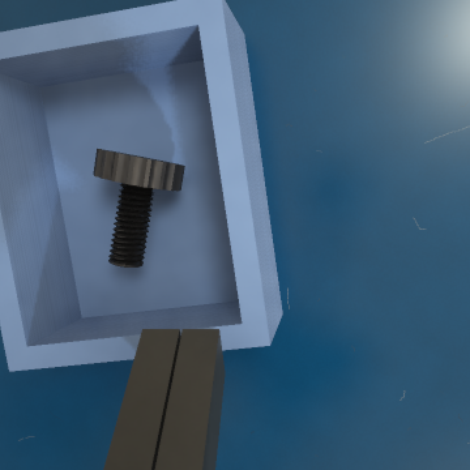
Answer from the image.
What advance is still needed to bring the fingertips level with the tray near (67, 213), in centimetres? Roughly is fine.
6 cm
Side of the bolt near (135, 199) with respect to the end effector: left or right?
left
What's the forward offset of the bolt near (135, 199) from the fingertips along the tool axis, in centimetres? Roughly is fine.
4 cm
